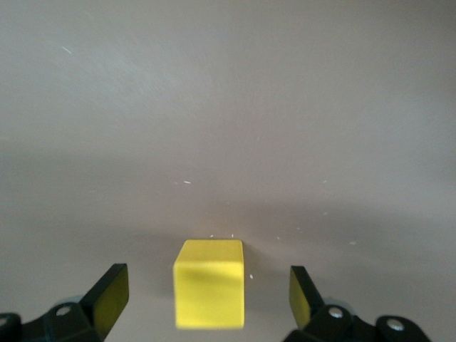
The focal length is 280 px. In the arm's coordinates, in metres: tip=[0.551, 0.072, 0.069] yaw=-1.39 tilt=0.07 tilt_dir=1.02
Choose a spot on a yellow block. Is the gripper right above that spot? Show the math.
Yellow block: at (208, 270)
Where the gripper would land: (220, 237)
Offset right in the picture ~ -0.005 m
Offset up in the picture ~ -0.012 m
Picture right, in the arm's axes = (cos(yaw), sin(yaw)) = (cos(-1.39), sin(-1.39)) = (0.180, -0.984)
Picture up, in the arm's axes = (-sin(yaw), cos(yaw)) = (0.984, 0.180)
Move = offset right * picture right + offset up * picture up = -0.005 * (0.180, -0.984) + (-0.012) * (0.984, 0.180) = (-0.013, 0.003) m
Goal = tip + move = (0.551, 0.072) + (-0.013, 0.003) = (0.538, 0.075) m
Length of the move = sqrt((-0.013)**2 + 0.003**2) = 0.013 m
Lined up (within 0.02 m)? 0.013 < 0.02, so yes
